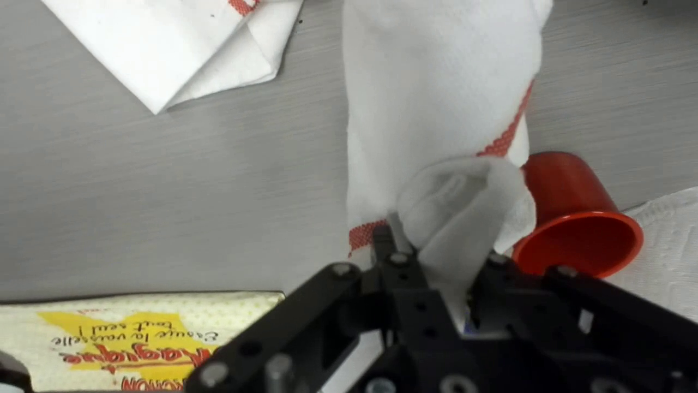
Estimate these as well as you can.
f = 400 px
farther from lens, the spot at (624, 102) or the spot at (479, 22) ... the spot at (624, 102)
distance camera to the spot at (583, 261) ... 33.1 cm
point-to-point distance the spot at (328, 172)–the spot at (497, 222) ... 24.6 cm
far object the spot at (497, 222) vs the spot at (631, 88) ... the spot at (631, 88)
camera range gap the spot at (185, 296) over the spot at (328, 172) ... 13.8 cm
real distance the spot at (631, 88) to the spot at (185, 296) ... 50.2 cm
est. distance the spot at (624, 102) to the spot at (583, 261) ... 12.8 cm
